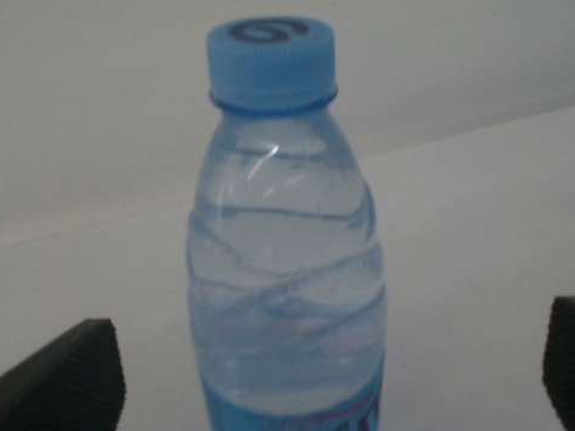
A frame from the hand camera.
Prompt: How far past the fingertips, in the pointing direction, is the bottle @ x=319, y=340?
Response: 12.9 cm.

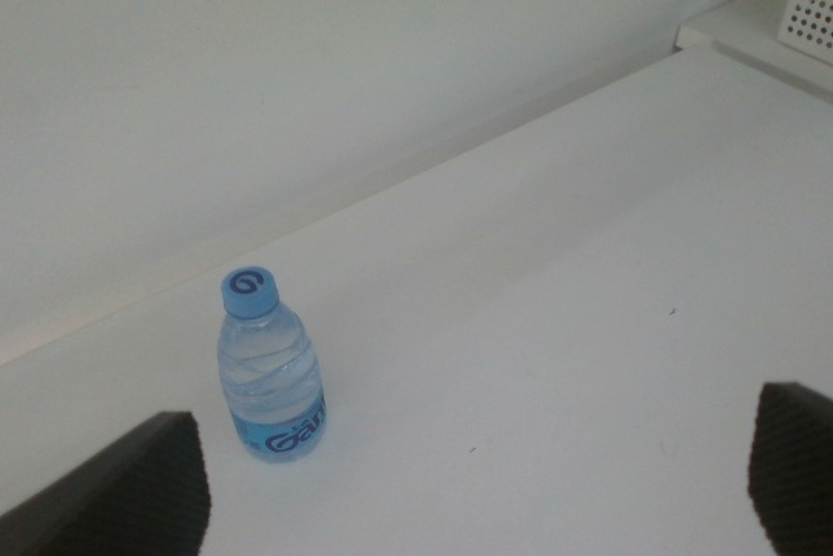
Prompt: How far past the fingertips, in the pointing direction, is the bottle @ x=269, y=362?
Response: 29.3 cm.

